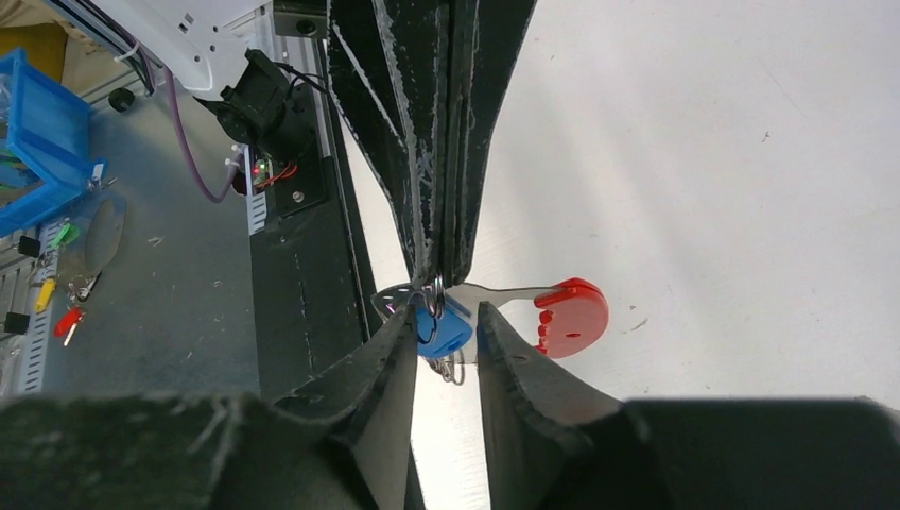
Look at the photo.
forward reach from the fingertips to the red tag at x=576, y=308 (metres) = 0.02
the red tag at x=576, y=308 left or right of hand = right
